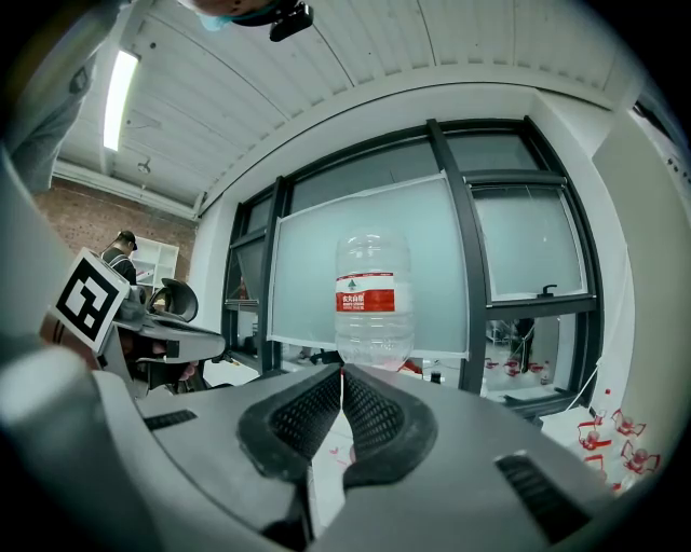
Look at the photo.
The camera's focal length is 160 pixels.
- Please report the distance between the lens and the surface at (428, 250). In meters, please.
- 0.91 metres
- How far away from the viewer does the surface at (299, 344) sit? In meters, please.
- 1.24 metres
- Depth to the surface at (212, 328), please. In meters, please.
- 1.67 metres
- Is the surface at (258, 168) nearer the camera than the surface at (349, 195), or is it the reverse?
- The surface at (349, 195)
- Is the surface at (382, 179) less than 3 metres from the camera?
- Yes
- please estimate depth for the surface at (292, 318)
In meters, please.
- 1.32 metres
